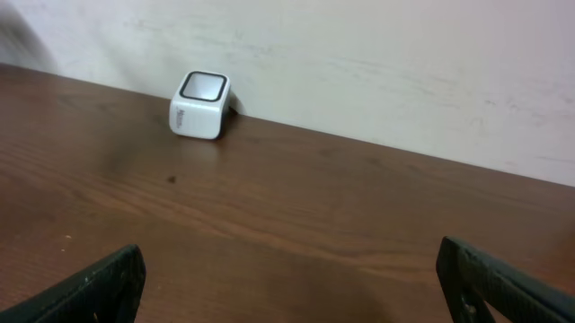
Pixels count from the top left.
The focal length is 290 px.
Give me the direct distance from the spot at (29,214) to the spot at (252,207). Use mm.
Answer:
Best guess: 241mm.
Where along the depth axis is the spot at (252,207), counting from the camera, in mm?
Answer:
The depth is 375mm.
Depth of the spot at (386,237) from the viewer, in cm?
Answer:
Its depth is about 36.5cm.
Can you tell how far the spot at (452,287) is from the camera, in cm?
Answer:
It's 8.8cm away.
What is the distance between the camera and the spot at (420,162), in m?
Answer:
Looks like 0.562m.
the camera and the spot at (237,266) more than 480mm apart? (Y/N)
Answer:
N
